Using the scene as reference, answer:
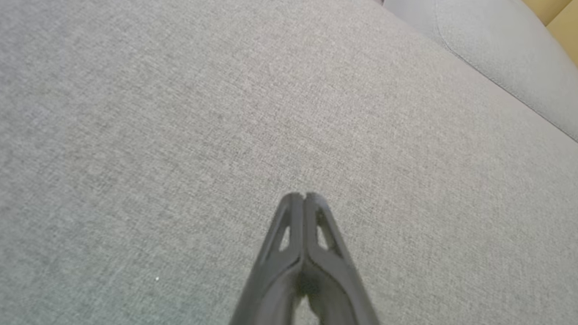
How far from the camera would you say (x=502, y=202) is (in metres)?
0.235

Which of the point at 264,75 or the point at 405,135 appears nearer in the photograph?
the point at 264,75

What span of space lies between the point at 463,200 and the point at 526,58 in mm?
606

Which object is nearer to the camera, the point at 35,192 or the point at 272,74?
the point at 35,192

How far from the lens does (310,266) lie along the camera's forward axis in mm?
75

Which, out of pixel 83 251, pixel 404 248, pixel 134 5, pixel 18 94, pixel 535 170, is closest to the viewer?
pixel 83 251

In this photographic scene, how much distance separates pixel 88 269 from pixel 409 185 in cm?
16.3

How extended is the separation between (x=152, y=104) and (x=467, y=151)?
21.3cm

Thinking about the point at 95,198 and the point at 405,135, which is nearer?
the point at 95,198

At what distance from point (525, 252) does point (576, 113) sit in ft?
1.956

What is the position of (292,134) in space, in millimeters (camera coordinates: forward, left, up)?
(191, -2, 15)

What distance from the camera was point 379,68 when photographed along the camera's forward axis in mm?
276

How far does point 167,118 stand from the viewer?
16.5 cm

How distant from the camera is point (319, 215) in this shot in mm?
92

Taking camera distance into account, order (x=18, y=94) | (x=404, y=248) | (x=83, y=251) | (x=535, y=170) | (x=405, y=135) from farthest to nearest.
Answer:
(x=535, y=170)
(x=405, y=135)
(x=404, y=248)
(x=18, y=94)
(x=83, y=251)

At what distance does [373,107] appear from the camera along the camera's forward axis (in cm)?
23.7

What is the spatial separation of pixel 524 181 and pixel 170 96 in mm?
259

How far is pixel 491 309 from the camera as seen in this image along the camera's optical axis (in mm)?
179

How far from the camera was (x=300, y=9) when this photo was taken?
11.10 inches

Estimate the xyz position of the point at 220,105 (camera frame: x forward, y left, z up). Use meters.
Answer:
(0.182, 0.034, 0.029)

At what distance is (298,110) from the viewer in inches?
8.02

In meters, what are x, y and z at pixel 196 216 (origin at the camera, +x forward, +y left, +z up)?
(0.146, 0.037, -0.022)

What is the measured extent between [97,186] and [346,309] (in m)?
0.112
